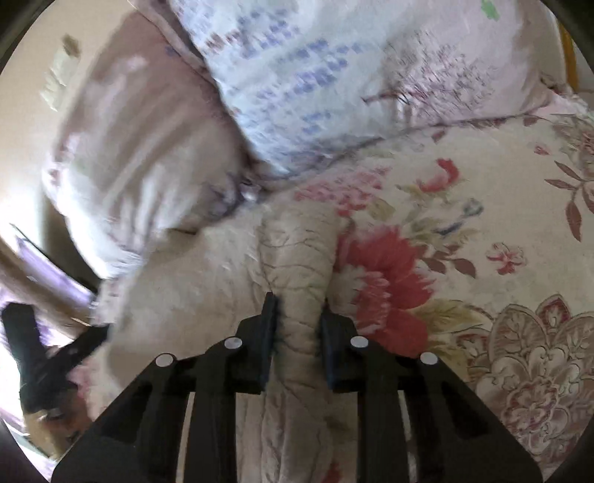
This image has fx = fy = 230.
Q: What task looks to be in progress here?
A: Handling bedding, maybe making a bed
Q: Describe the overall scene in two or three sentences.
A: A black two-fingered gripper is holding up a fold of cream quilted fabric over a floral-print surface that looks like a bed. Two patterned pillows sit behind it, one pale with blue and pink prints and one pinkish. At the left edge there's another dark gripper-like device, partly in view.
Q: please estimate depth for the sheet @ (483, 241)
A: 116 mm
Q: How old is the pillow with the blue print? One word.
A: Unknown
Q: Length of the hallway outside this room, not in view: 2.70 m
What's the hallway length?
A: The hallway is 2.70 m long.
